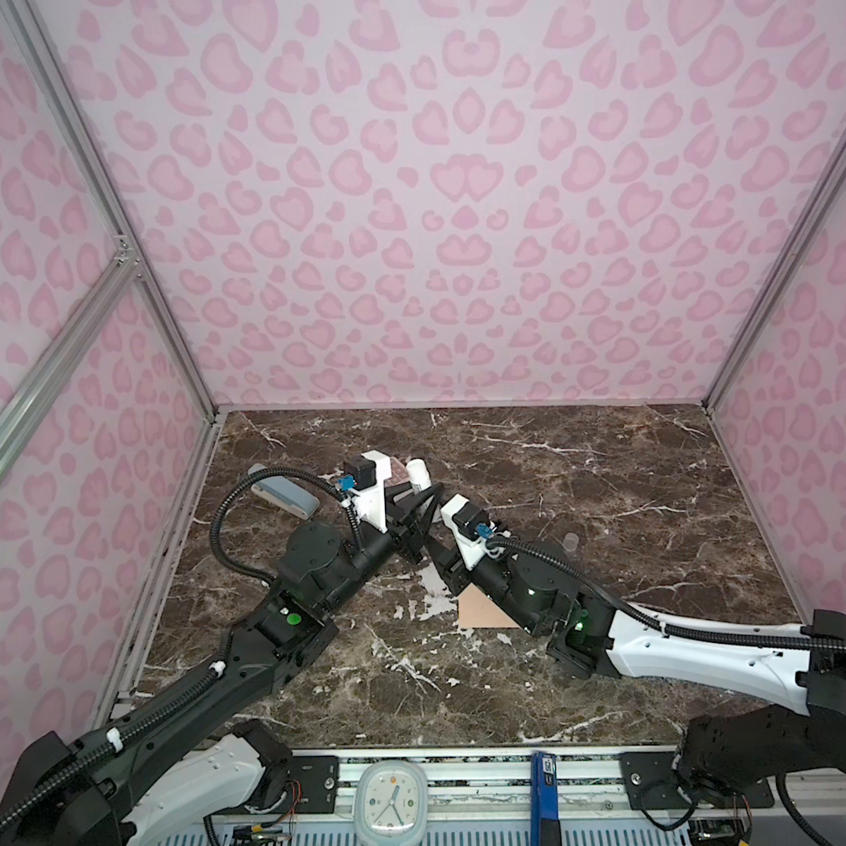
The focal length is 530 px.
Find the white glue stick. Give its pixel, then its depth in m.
(419, 477), 0.664 m
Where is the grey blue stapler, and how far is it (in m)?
(285, 493), 1.027 m
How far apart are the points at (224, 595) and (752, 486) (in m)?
1.09
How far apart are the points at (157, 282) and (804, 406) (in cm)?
124.2
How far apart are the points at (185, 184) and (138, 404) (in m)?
0.41
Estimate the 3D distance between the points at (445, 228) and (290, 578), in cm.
70.1
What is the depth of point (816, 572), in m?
0.96
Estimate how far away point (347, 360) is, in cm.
117.0
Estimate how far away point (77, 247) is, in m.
0.83
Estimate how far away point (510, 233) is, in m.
0.96
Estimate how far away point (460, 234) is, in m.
0.96
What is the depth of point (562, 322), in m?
1.10
